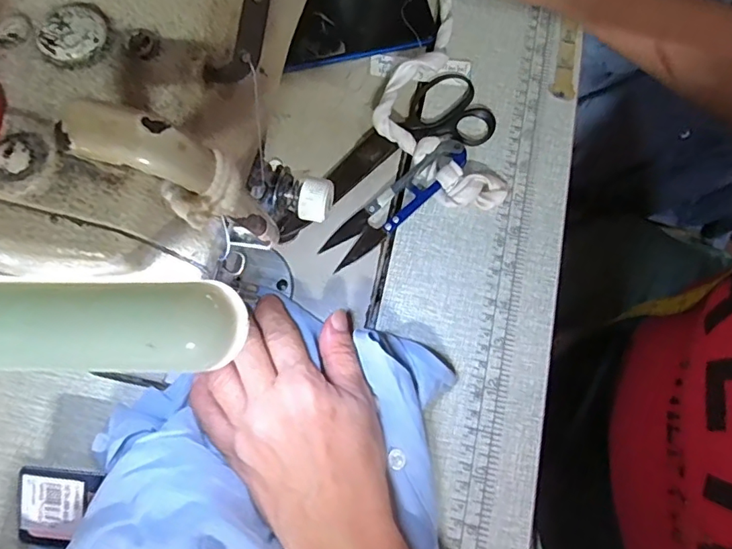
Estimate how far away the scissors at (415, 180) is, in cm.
36.2
